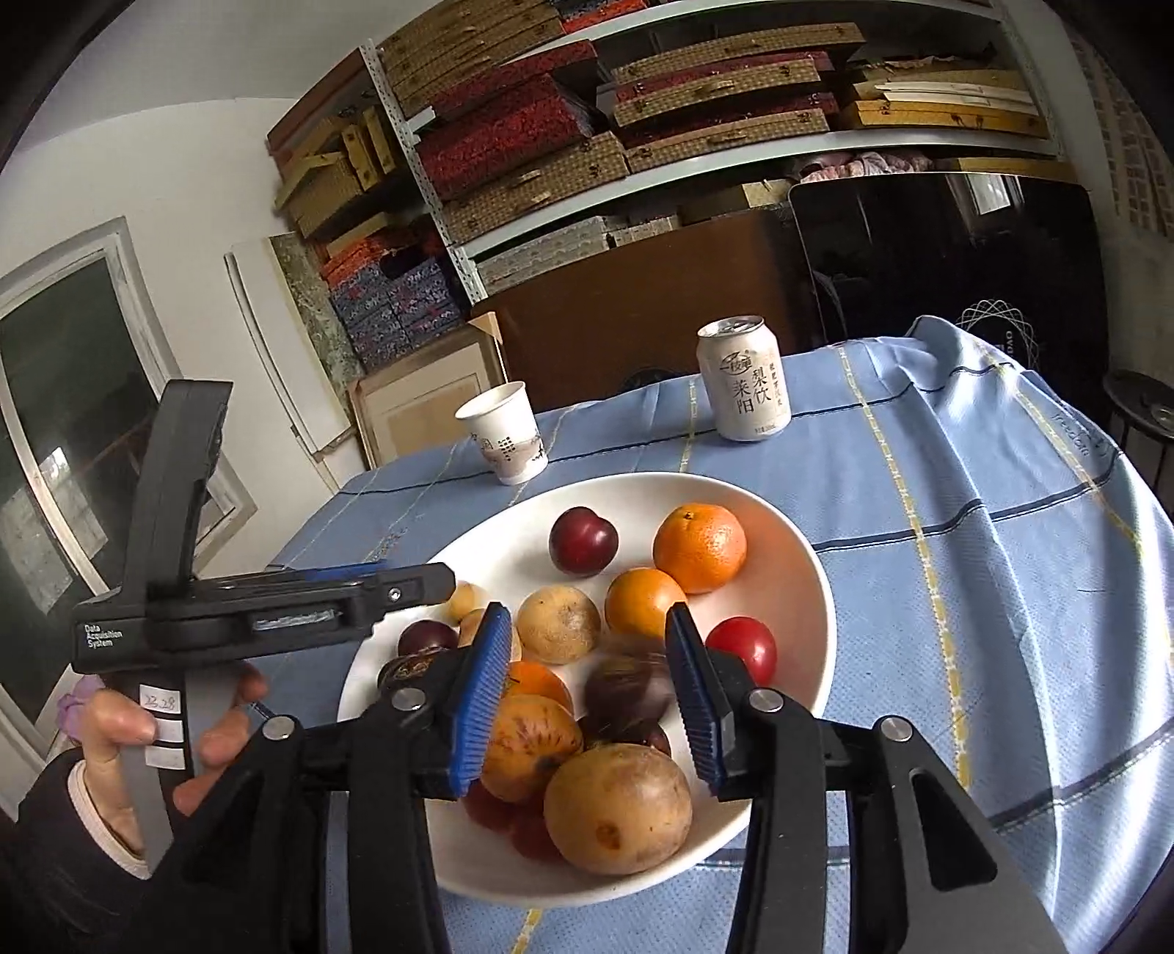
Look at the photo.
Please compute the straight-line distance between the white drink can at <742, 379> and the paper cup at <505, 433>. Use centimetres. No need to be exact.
21 centimetres
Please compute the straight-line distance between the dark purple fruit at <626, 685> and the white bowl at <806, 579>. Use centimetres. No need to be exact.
9 centimetres
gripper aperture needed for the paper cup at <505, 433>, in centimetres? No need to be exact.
6 centimetres
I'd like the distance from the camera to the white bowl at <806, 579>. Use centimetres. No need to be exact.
18 centimetres
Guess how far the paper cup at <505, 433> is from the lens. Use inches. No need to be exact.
16 inches
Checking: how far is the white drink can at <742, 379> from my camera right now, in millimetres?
312 millimetres
